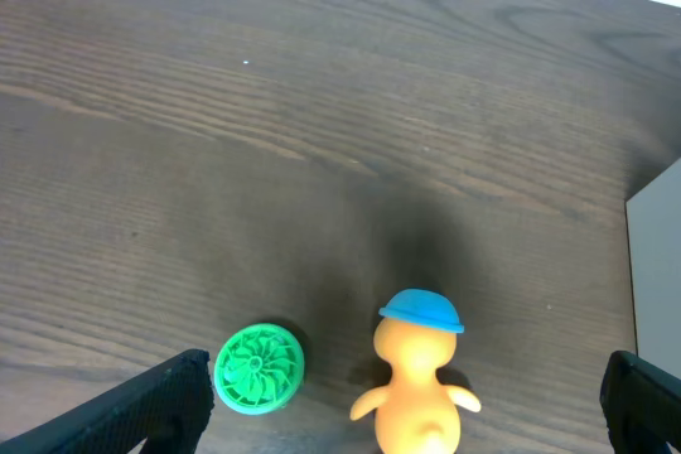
**Question:** Should the TCP slide left or right to align with the green ribbed disc @ column 259, row 370?
A: right
B: left
**Answer:** B

**Question:** Should the TCP slide left or right to align with the blue cap @ column 423, row 309?
A: left
B: right
**Answer:** B

**Question:** How far does the TCP still need to travel forward to reach the level of the blue cap @ column 423, row 309?
A: 7cm
B: 13cm
**Answer:** B

